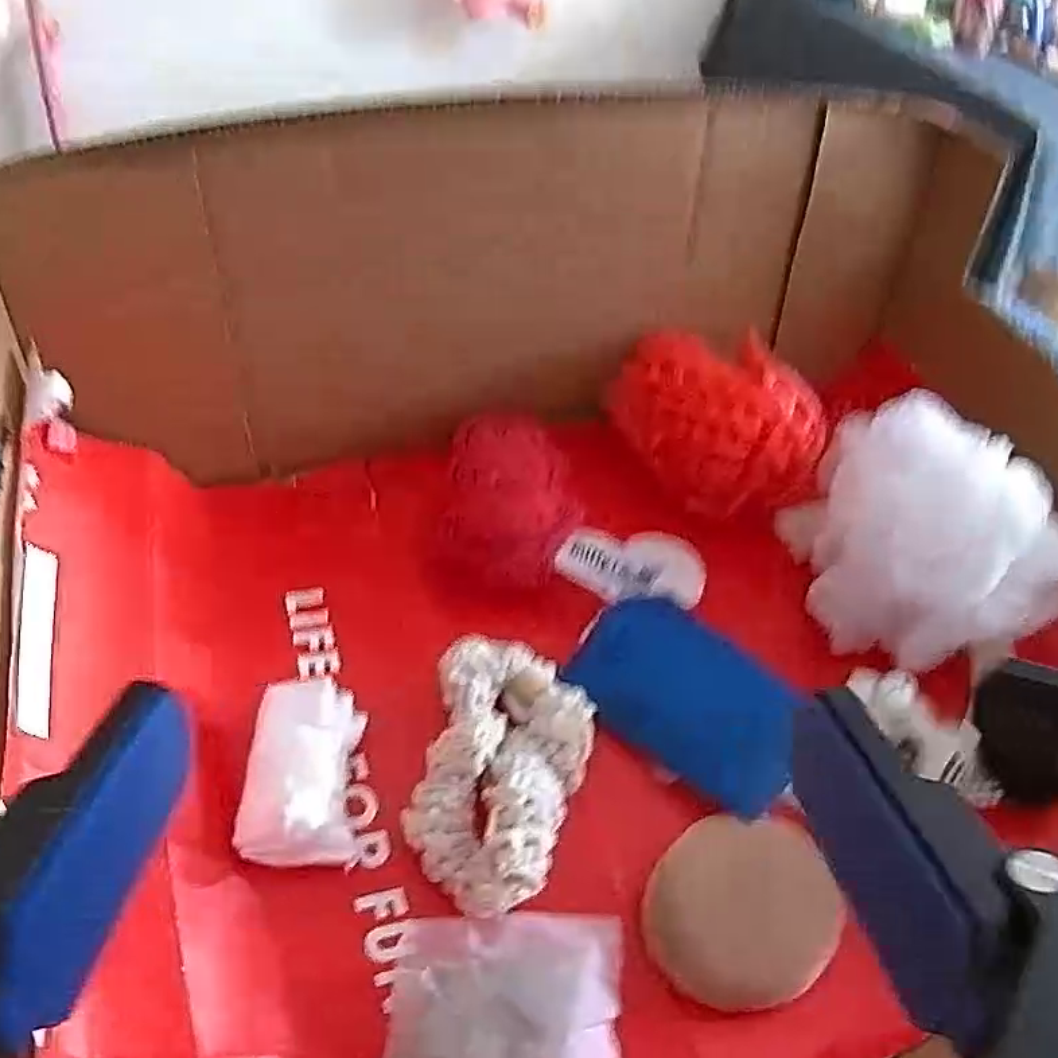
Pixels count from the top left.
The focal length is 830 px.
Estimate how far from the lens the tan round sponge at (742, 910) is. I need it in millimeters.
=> The tan round sponge at (742, 910) sits about 182 millimeters away.
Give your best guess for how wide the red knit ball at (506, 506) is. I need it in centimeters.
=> That'd be about 4.5 centimeters.
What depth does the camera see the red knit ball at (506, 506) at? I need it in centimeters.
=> The camera is 25.8 centimeters from the red knit ball at (506, 506).
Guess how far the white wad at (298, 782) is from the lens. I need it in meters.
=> 0.197 meters.
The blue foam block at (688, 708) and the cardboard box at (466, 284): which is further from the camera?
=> The more distant is the cardboard box.
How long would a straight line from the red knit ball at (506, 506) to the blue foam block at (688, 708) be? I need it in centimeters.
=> Roughly 8.3 centimeters.
